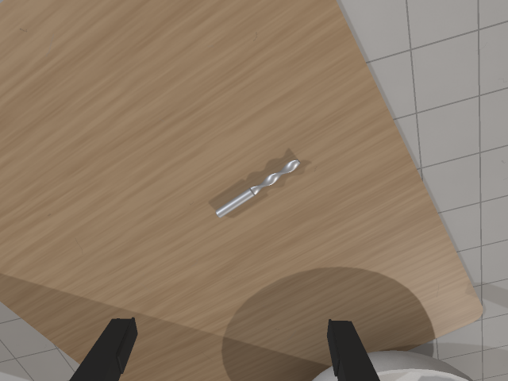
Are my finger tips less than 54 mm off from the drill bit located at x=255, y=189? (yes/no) No
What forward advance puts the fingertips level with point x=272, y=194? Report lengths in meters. ~0.105 m
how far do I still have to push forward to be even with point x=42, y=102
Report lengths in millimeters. ~100 mm
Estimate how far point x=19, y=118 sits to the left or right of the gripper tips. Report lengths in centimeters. 12.0 cm to the left
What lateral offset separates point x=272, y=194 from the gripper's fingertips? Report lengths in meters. 0.017 m to the right
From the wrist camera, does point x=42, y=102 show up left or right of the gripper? Left
